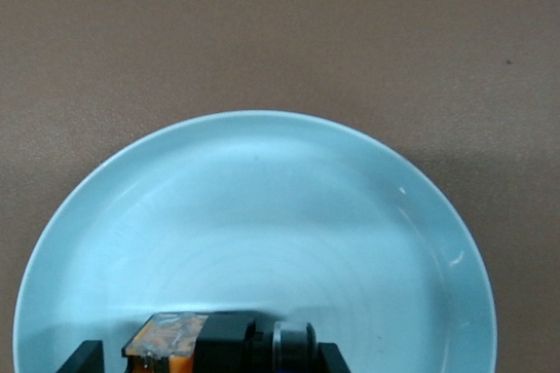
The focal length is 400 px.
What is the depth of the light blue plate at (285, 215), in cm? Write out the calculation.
True size: about 17.5 cm
Opposite edges: (22, 285), (488, 285)
Size in pixels = 488 - 22 = 466 px
Distance from the camera = focal length * true size / size in pixels = 400 * 17.5 / 466 = 15.0 cm
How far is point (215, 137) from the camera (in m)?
0.150
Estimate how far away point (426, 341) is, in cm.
16.4
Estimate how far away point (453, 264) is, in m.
0.155
